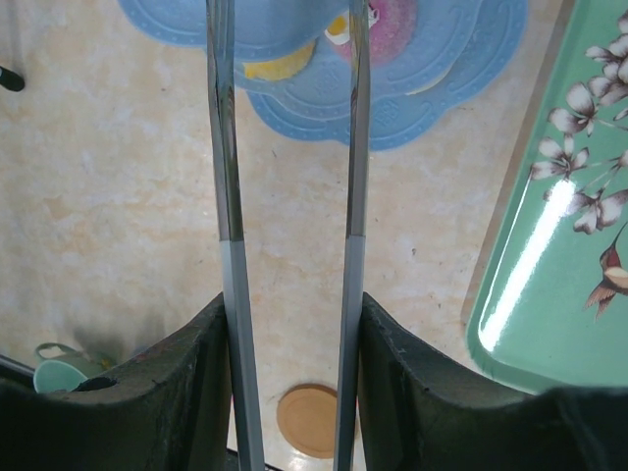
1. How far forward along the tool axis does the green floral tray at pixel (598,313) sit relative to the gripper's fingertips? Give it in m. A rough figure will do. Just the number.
0.10
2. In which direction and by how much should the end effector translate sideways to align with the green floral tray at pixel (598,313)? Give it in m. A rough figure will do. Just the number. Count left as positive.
-0.25
